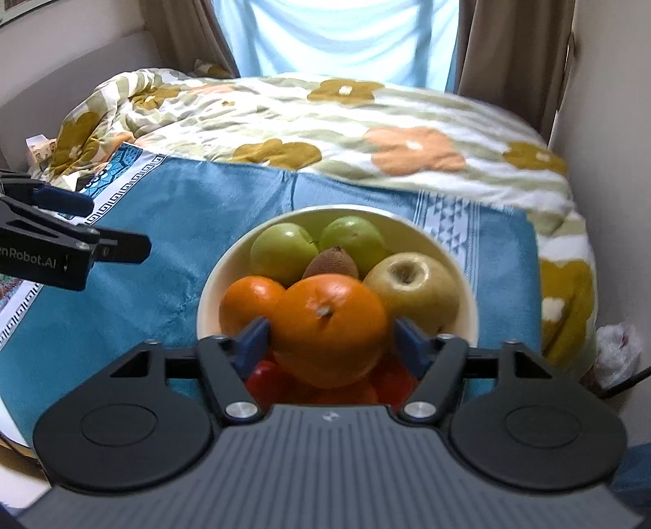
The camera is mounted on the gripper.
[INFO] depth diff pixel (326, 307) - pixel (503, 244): -0.149m
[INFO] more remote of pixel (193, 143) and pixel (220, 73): Pixel (220, 73)
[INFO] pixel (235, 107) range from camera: 1.014m
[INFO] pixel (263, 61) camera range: 1.471m
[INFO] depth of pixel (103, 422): 0.042m
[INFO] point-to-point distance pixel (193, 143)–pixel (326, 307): 0.962m
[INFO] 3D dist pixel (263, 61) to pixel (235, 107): 0.716m
